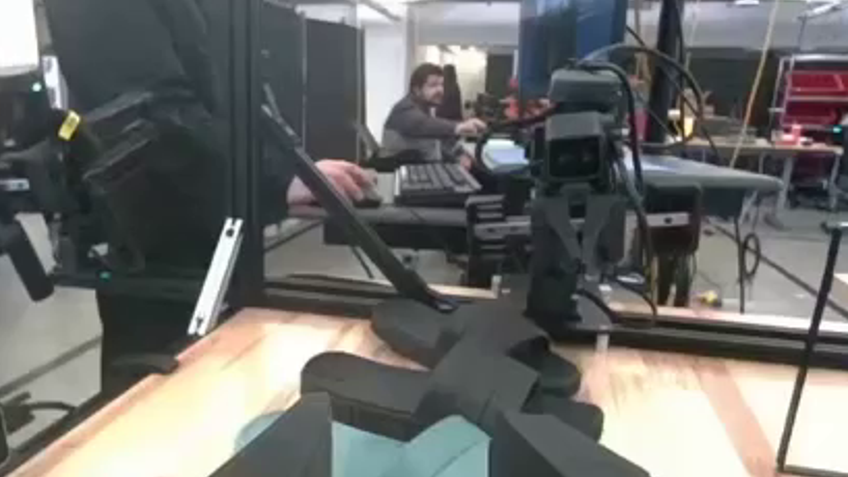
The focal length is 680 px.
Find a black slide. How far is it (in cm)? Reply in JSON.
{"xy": [388, 399], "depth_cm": 52.5}
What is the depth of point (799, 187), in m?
5.107
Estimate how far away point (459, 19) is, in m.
4.795
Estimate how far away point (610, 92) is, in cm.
58.3
